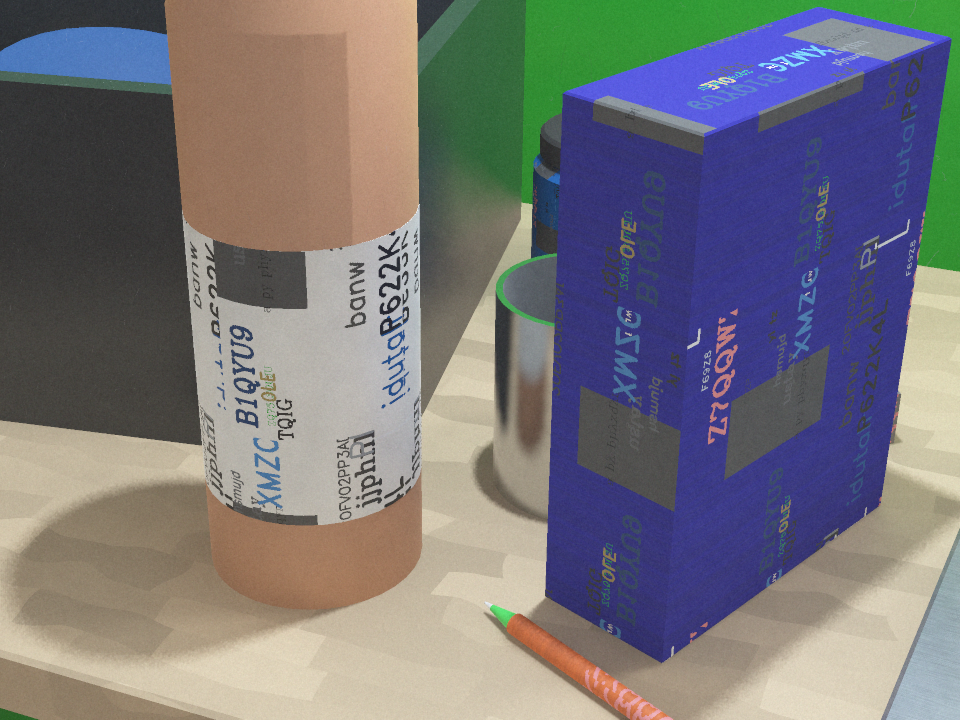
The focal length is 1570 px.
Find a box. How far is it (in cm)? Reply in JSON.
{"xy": [731, 313], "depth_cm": 54.5}
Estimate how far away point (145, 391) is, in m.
0.726
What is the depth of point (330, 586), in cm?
62.0
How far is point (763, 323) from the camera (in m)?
0.564
